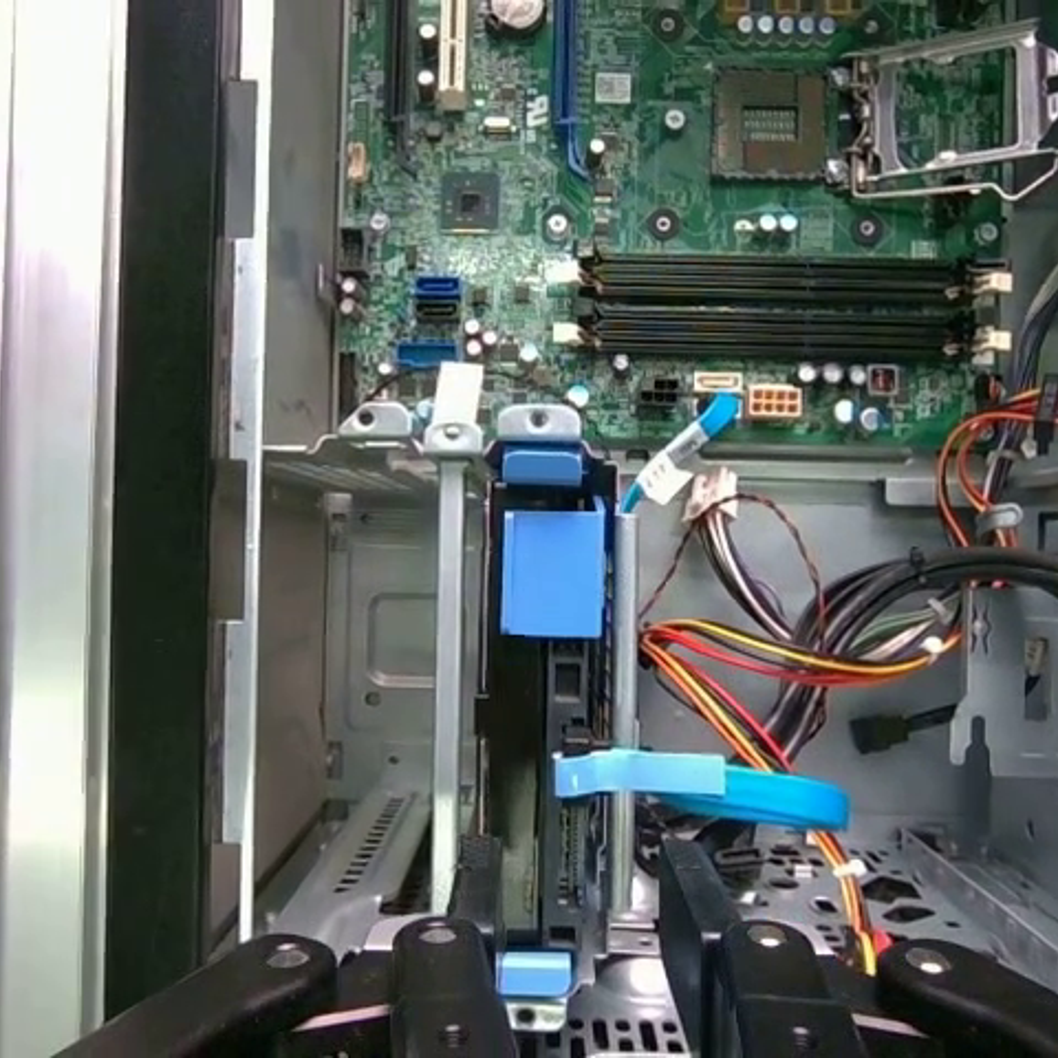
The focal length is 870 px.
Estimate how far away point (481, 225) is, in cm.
32.1
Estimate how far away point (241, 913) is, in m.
0.172
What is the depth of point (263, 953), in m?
0.103
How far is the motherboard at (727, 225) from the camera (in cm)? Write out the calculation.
Actual size ≈ 24.1 cm
Opposite edges: (340, 225), (999, 225)
Apparent size = 999 − 340 = 659 px
Depth = focal length × actual size / apparent size = 870 × 24.1 / 659 = 31.8 cm
